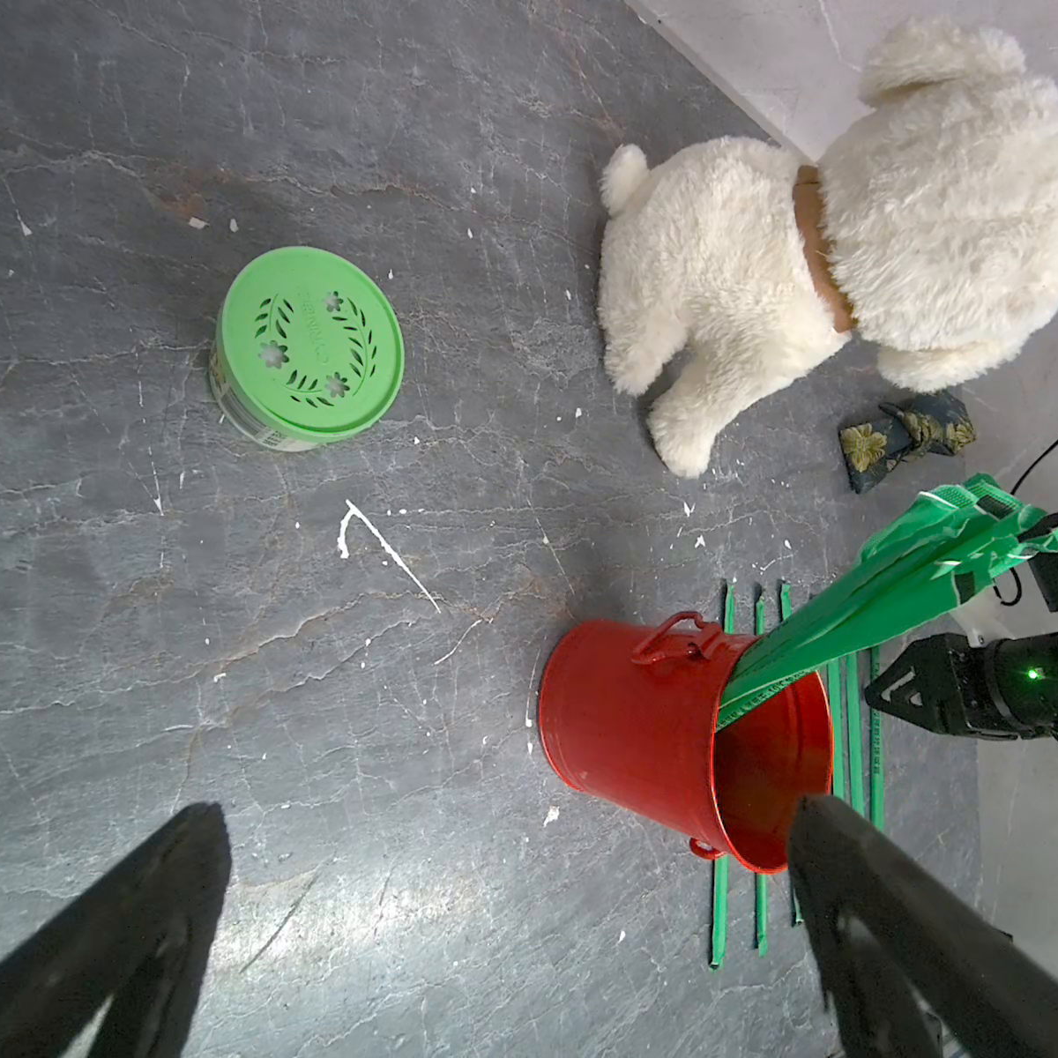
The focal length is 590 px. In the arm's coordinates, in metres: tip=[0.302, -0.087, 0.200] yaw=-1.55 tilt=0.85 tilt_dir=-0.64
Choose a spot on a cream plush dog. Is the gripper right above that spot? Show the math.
Cream plush dog: pixel (933, 248)
Going straight down, the gripper lands at: (256, 703)
Error right in the picture ≈ 0.237 m
Error up in the picture ≈ 0.185 m
Picture right, in the arm's axes = (cos(yaw), sin(yaw)) = (cos(-1.55), sin(-1.55)) = (0.021, -1.000)
Picture up, in the arm's axes = (-sin(yaw), cos(yaw)) = (1.000, 0.021)
Move = error right × picture right + error up × picture up = 0.237 × (0.021, -1.000) + 0.185 × (1.000, 0.021) = (0.190, -0.233) m
Goal = tip + move = (0.302, -0.087) + (0.190, -0.233) = (0.492, -0.320) m
Distance to move = √(0.190² + (-0.233)²) = 0.301 m
Lined up (within 0.02 m)? 0.301 ≥ 0.02, so no
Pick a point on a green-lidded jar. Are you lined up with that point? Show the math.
Green-lidded jar: pixel (304, 368)
Going straight down, the gripper lands at: (256, 703)
Error right in the picture ≈ -0.003 m
Error up in the picture ≈ 0.117 m
Picture right, in the arm's axes = (cos(yaw), sin(yaw)) = (cos(-1.55), sin(-1.55)) = (0.021, -1.000)
Picture up, in the arm's axes = (-sin(yaw), cos(yaw)) = (1.000, 0.021)
Move = error right × picture right + error up × picture up = -0.003 × (0.021, -1.000) + 0.117 × (1.000, 0.021) = (0.117, 0.005) m
Goal = tip + move = (0.302, -0.087) + (0.117, 0.005) = (0.419, -0.082) m
Distance to move = √(0.117² + 0.005²) = 0.117 m
Lined up (within 0.02 m)? 0.117 ≥ 0.02, so no
